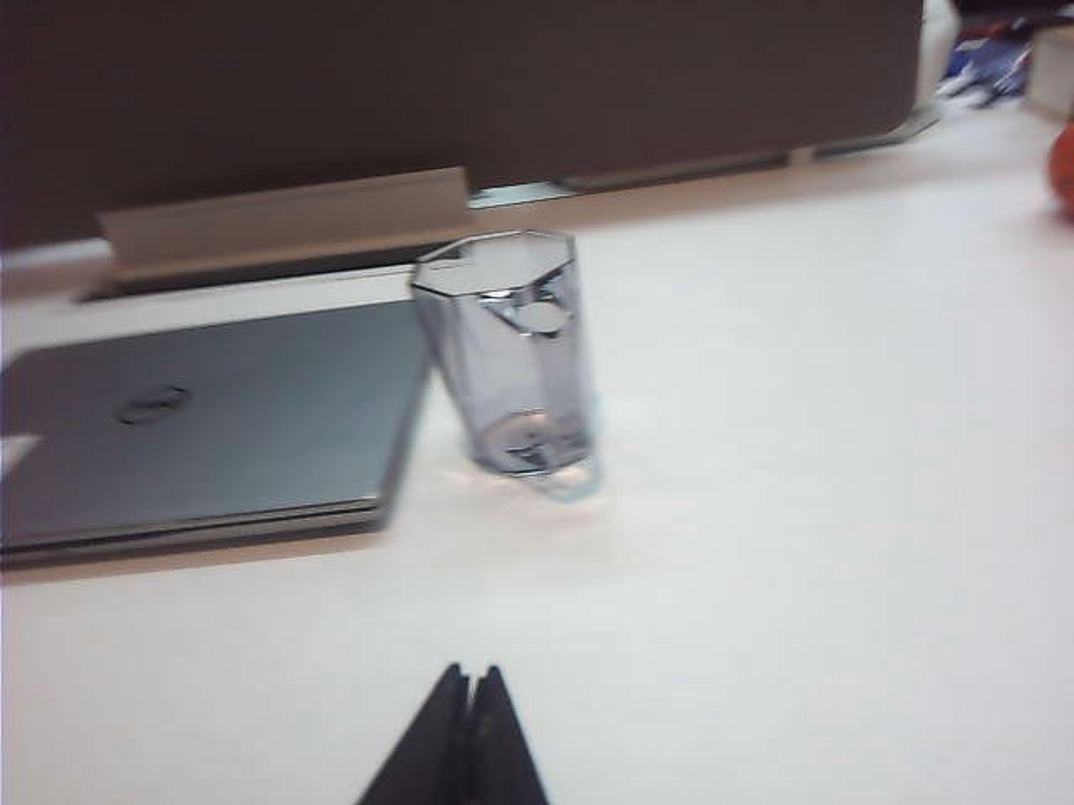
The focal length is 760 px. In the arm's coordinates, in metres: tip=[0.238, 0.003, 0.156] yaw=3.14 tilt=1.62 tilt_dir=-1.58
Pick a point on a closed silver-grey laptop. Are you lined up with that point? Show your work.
Closed silver-grey laptop: pixel (203, 425)
Where the gripper would land, going straight down: below the image
Offset right in the image ~ -0.210 m
Offset up in the image ~ 0.304 m
Image right, in the arm's axes = (cos(yaw), sin(yaw)) = (cos(3.14), sin(3.14)) = (-1.000, 0.002)
Image up, in the arm's axes = (-sin(yaw), cos(yaw)) = (-0.002, -1.000)
Move = offset right * image right + offset up * image up = -0.210 * (-1.000, 0.002) + 0.304 * (-0.002, -1.000) = (0.209, -0.304) m
Goal = tip + move = (0.238, 0.003) + (0.209, -0.304) = (0.447, -0.301) m
Distance to move = sqrt(0.209**2 + (-0.304)**2) = 0.369 m
Lined up (within 0.02 m)? 0.369 >= 0.02, so no
